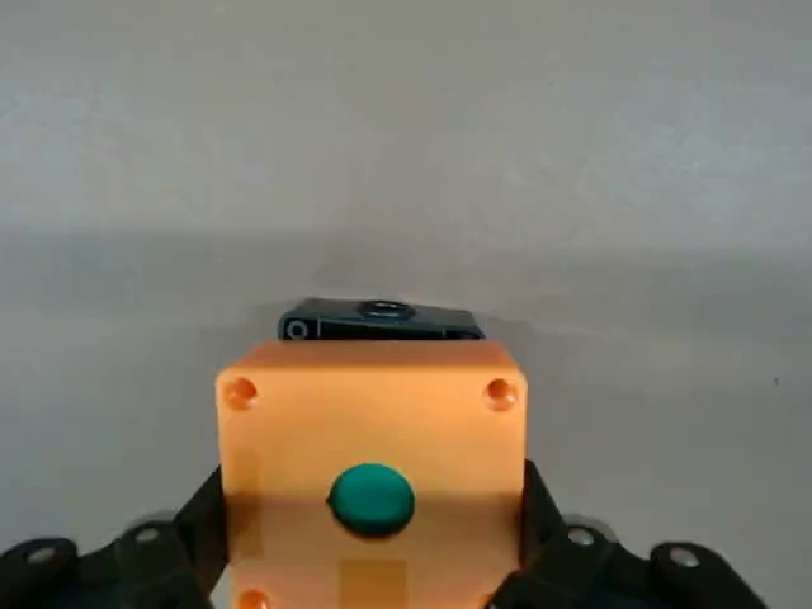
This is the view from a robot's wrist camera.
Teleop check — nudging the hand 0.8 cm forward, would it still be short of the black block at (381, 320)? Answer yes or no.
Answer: Yes
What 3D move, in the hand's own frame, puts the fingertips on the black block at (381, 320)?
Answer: Left: 1 mm / up: 45 mm / forward: 20 mm
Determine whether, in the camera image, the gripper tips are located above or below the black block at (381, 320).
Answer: Below
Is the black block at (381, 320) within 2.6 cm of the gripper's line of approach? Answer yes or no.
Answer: No
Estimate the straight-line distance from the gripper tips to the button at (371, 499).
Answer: 30 mm
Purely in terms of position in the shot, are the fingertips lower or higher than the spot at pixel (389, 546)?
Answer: Higher
